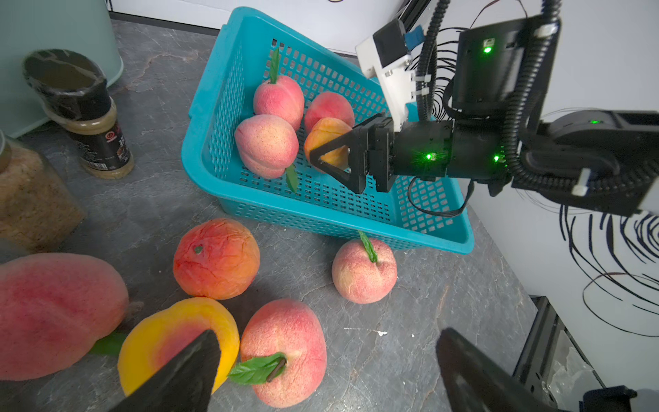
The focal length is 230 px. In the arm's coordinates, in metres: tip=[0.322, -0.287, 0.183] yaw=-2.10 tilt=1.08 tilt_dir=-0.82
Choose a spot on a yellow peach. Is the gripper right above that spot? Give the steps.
Yellow peach: pixel (178, 331)
Spot straight below the gripper: (257, 347)
Gap right in the image ≈ -0.058 m
Gap up in the image ≈ 0.009 m
Image right, in the arm's axes = (cos(yaw), sin(yaw)) = (cos(-2.10), sin(-2.10)) = (-0.505, -0.863)
Image up, in the arm's axes = (-sin(yaw), cos(yaw)) = (0.863, -0.505)
Move = gap right × image right + gap up × image up = -0.058 × (-0.505, -0.863) + 0.009 × (0.863, -0.505) = (0.037, 0.046) m
Target = tip + move = (0.322, -0.287) + (0.037, 0.046) = (0.359, -0.241) m
Distance to move = √(0.037² + 0.046²) = 0.059 m
Lined up (within 0.02 m)? 0.059 ≥ 0.02, so no
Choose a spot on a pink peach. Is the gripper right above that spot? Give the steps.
Pink peach: pixel (285, 348)
Spot straight below the gripper: (257, 347)
Gap right in the image ≈ 0.022 m
Gap up in the image ≈ -0.001 m
Image right, in the arm's axes = (cos(yaw), sin(yaw)) = (cos(-2.10), sin(-2.10)) = (-0.505, -0.863)
Image up, in the arm's axes = (-sin(yaw), cos(yaw)) = (0.863, -0.505)
Move = gap right × image right + gap up × image up = 0.022 × (-0.505, -0.863) + (-0.001) × (0.863, -0.505) = (-0.012, -0.018) m
Target = tip + move = (0.322, -0.287) + (-0.012, -0.018) = (0.310, -0.305) m
Distance to move = √((-0.012)² + (-0.018)²) = 0.022 m
Lined up (within 0.02 m)? 0.022 ≥ 0.02, so no
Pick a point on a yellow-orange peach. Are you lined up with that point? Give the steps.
Yellow-orange peach: pixel (327, 137)
Spot straight below the gripper: (257, 347)
Gap right in the image ≈ 0.045 m
Gap up in the image ≈ 0.210 m
Image right, in the arm's axes = (cos(yaw), sin(yaw)) = (cos(-2.10), sin(-2.10)) = (-0.505, -0.863)
Image up, in the arm's axes = (-sin(yaw), cos(yaw)) = (0.863, -0.505)
Move = gap right × image right + gap up × image up = 0.045 × (-0.505, -0.863) + 0.210 × (0.863, -0.505) = (0.159, -0.145) m
Target = tip + move = (0.322, -0.287) + (0.159, -0.145) = (0.481, -0.432) m
Distance to move = √(0.159² + (-0.145)²) = 0.215 m
Lined up (within 0.02 m)? 0.215 ≥ 0.02, so no
